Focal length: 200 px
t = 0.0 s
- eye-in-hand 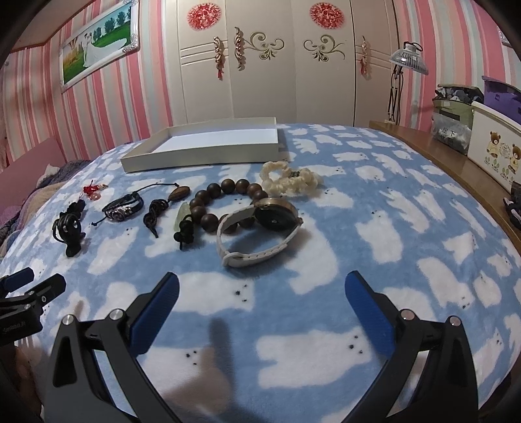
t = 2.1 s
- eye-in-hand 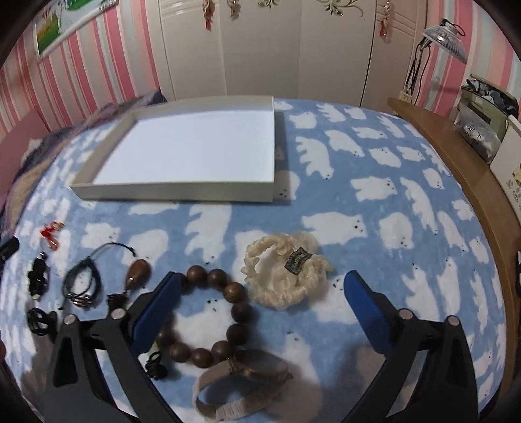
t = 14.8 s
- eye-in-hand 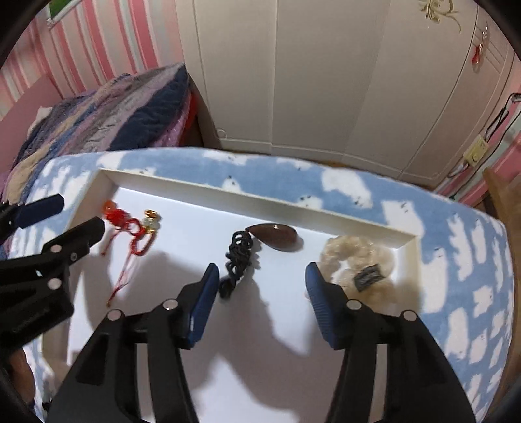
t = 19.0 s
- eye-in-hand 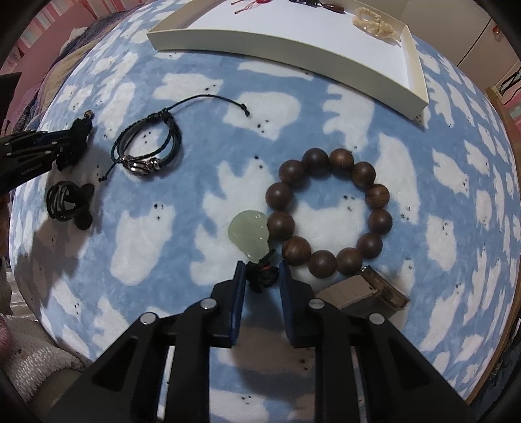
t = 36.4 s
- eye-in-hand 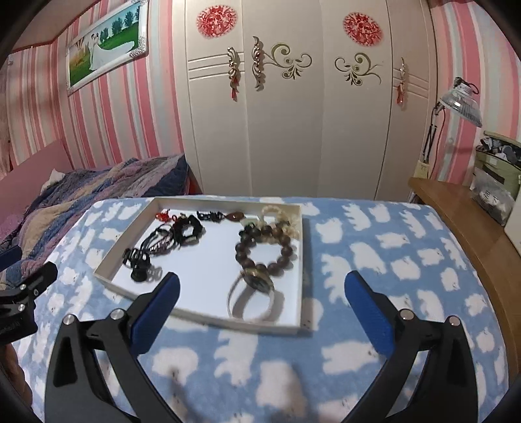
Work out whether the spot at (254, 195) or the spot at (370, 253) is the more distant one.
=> The spot at (254, 195)
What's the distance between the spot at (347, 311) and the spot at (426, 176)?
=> 1032 mm
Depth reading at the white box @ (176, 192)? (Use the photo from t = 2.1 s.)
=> 220 mm
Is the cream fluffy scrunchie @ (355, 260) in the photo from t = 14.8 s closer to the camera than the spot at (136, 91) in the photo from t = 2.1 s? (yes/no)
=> Yes
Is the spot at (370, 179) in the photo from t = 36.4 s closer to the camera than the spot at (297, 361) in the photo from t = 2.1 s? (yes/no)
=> No
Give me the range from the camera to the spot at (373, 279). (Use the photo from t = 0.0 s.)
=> 143 mm
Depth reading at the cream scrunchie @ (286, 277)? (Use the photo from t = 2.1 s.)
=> 167 mm
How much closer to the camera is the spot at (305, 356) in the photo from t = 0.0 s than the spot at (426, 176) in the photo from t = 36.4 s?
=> 703 mm
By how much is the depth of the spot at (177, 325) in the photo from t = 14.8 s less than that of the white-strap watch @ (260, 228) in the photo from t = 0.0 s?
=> 139 mm
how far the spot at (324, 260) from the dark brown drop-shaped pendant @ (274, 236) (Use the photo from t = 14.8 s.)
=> 45 mm
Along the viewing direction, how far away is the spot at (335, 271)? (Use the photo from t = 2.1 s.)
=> 182 mm
